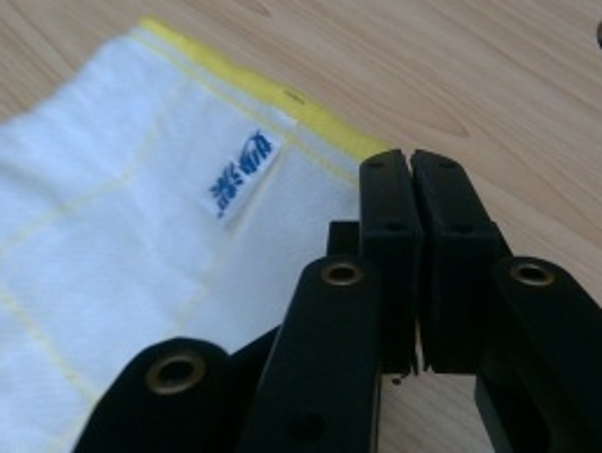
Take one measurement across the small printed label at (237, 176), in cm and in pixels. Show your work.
Actual size ~ 2.9 cm
Endpoints: (215, 207), (267, 136)
Apparent size = sqrt((267 - 215)**2 + (207 - 136)**2) = 88 px
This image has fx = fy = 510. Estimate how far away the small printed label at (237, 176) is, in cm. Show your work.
Distance from the camera = focal length * actual size / apparent size = 510 * 2.9 / 88 = 16.8 cm
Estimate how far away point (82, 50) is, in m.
0.20
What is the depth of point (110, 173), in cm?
16.7
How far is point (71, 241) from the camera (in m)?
0.15
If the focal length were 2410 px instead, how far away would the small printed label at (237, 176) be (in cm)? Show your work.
Distance from the camera = focal length * actual size / apparent size = 2410 * 2.9 / 88 = 79.4 cm
